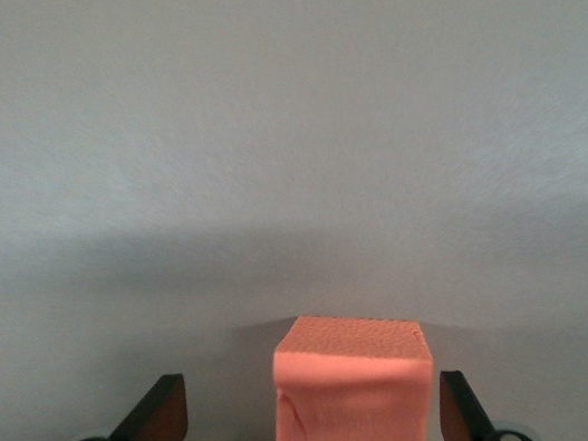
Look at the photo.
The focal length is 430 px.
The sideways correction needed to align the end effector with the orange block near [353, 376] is 1.5 cm to the right.
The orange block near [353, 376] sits 14.9 cm from the camera.
